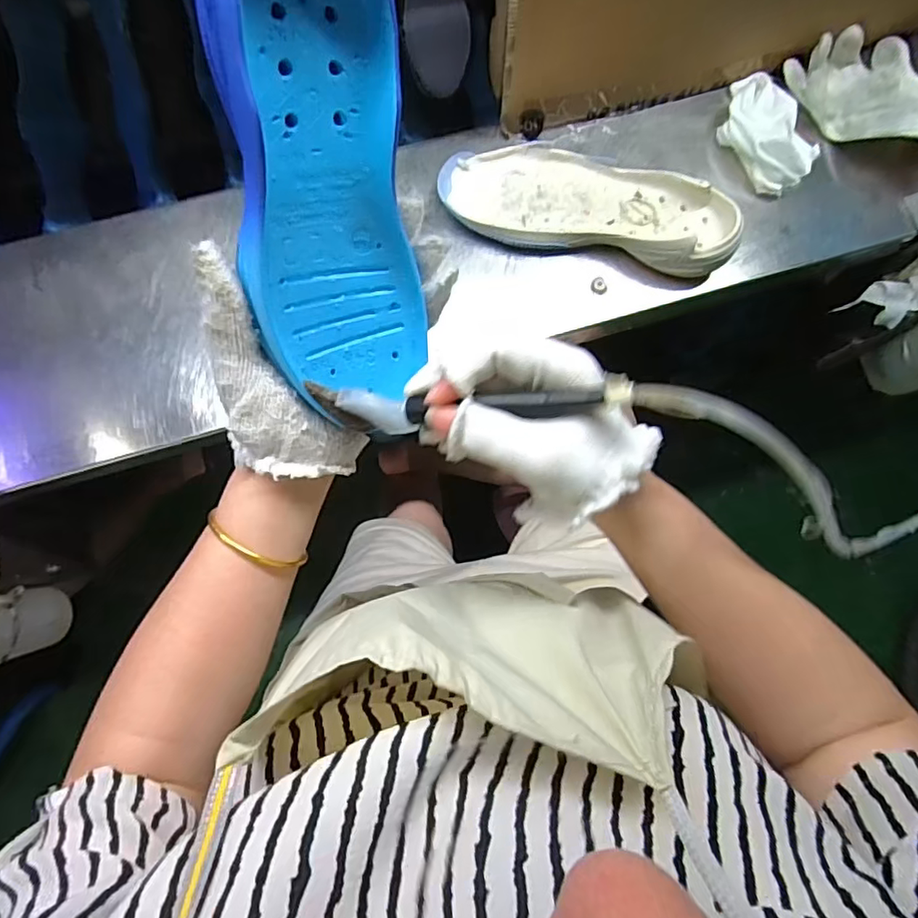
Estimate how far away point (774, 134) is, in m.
0.553
